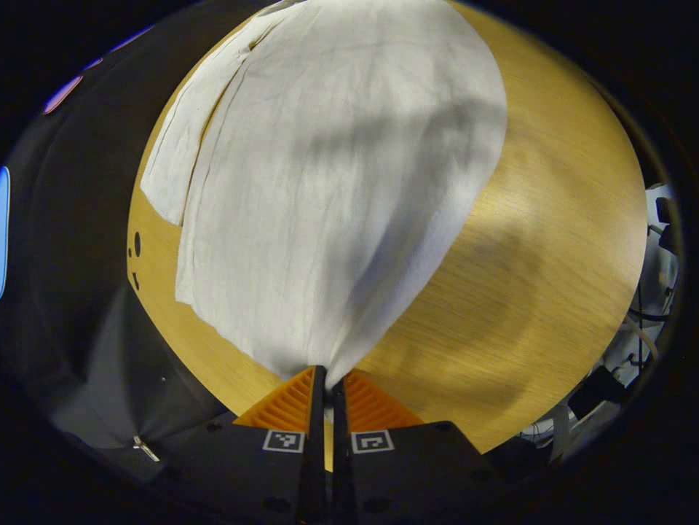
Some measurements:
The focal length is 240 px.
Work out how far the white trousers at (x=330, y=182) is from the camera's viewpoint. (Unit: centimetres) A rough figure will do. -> 12 cm
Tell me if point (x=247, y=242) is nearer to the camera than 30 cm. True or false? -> true
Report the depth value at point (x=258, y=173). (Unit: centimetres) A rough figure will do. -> 14 cm
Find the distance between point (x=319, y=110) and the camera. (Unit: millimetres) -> 116 mm
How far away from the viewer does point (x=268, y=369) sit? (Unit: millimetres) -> 156 mm
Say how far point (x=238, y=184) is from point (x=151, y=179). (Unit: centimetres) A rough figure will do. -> 29 cm
